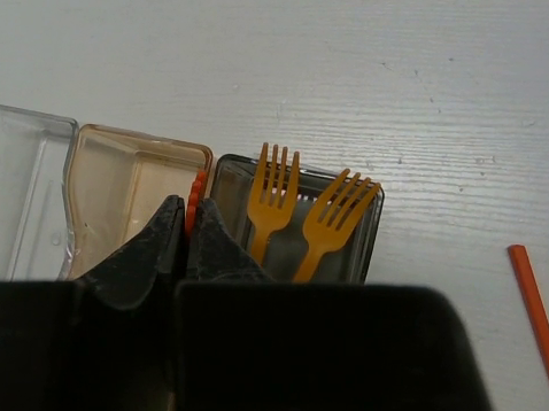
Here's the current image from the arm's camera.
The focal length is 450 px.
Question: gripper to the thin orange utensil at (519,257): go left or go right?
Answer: right

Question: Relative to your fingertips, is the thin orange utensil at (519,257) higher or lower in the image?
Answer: lower

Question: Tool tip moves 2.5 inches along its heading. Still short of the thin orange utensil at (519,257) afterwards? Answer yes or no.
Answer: no

